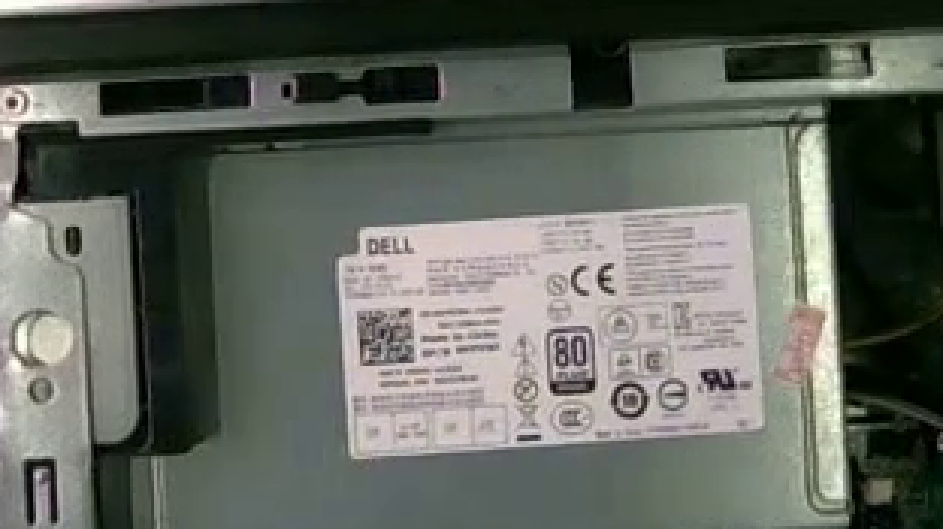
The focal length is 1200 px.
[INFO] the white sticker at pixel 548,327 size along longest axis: 0.076 m
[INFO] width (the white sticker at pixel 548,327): 0.042 m
